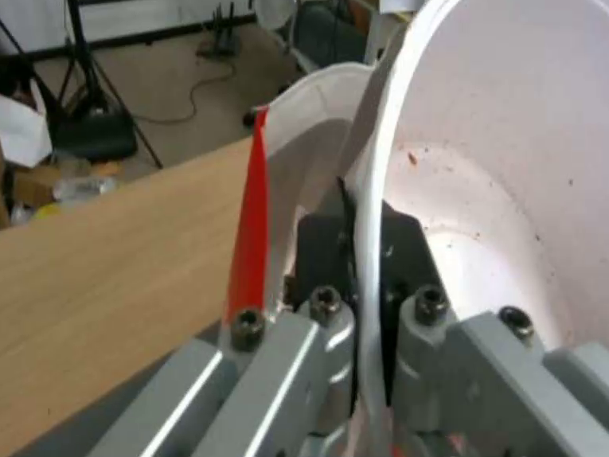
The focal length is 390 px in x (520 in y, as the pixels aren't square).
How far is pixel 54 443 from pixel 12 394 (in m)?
0.07

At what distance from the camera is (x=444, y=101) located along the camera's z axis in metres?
0.20

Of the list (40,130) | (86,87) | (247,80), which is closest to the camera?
(40,130)

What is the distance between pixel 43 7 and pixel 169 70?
2.390 feet

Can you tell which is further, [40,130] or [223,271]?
[40,130]

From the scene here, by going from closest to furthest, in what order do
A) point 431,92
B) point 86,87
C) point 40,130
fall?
point 431,92
point 40,130
point 86,87

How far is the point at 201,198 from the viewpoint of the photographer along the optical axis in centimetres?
59.9

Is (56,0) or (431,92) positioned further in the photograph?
(56,0)

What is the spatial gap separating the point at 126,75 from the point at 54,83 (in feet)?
1.30

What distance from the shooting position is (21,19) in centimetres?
220.4

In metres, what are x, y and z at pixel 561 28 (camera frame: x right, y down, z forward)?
(0.127, -0.074, 0.183)

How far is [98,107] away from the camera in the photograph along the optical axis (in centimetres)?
206.6

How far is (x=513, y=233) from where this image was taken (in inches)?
8.97

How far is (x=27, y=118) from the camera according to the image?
1.55 m

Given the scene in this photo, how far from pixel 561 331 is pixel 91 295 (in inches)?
18.78

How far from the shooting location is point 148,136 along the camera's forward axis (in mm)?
2112

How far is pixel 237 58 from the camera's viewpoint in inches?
110.77

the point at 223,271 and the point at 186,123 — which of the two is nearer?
the point at 223,271

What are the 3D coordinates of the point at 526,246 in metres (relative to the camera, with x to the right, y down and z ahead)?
(0.134, 0.008, 0.228)

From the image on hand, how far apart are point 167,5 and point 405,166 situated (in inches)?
114.50

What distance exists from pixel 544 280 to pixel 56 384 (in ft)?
1.46

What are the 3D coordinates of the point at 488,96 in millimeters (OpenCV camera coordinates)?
(101, -54, 207)

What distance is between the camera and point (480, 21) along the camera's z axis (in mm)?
175
